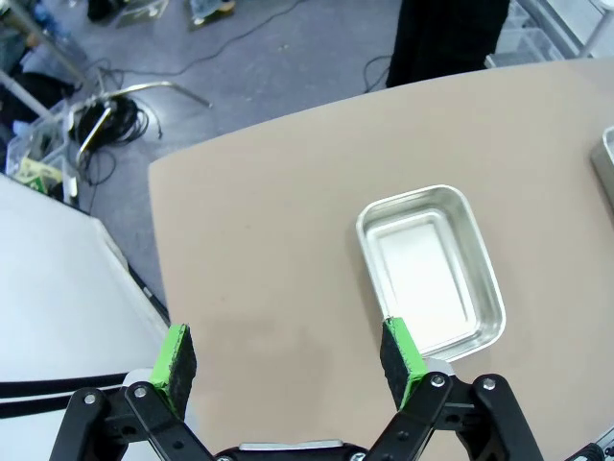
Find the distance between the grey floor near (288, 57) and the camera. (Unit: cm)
roughly 147.3 cm
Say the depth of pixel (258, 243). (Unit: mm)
roughly 427 mm
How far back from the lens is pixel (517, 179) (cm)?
roughly 39.6 cm
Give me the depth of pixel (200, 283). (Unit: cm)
roughly 42.7 cm
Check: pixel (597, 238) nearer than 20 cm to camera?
no
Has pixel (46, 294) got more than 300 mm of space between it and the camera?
yes
